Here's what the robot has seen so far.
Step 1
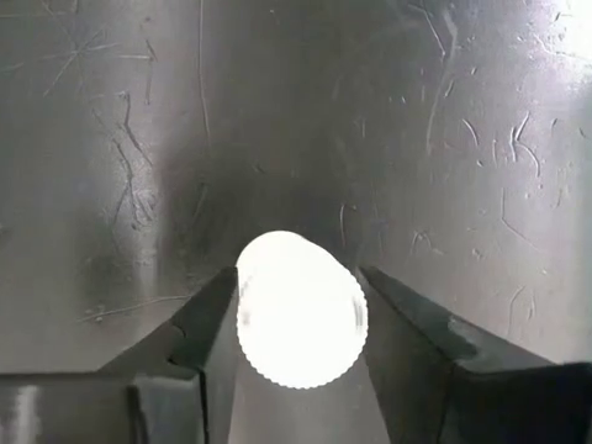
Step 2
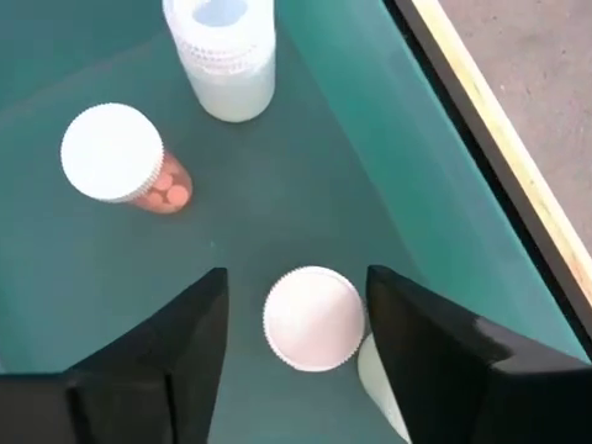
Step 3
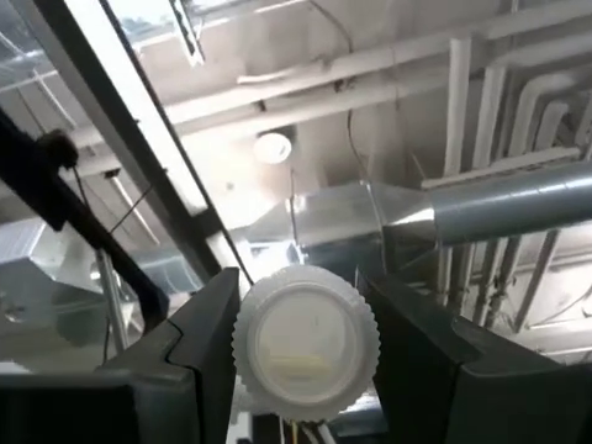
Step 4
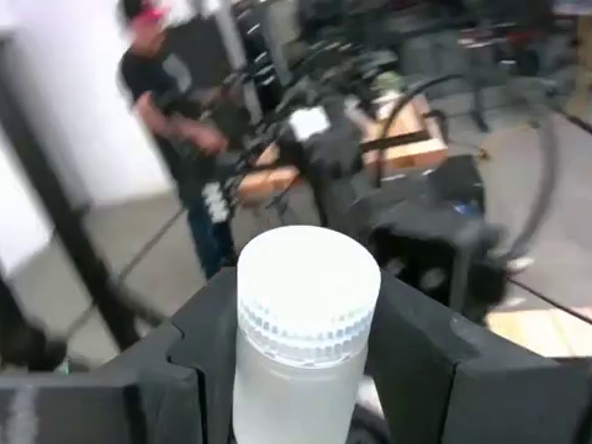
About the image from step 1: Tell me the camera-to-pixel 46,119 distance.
13.4cm
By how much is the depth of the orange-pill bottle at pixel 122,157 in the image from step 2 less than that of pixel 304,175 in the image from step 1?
4.9cm
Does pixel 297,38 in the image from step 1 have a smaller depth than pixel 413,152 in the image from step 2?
No
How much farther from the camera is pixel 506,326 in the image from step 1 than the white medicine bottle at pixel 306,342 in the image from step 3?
9.5cm
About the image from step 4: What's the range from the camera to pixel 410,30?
404.1cm
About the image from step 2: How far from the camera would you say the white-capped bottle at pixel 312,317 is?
10.2cm
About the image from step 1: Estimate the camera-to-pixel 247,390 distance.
15.5cm
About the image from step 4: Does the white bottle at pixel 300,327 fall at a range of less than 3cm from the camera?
No
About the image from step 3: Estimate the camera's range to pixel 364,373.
8.2cm
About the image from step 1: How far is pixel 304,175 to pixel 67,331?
10.5cm
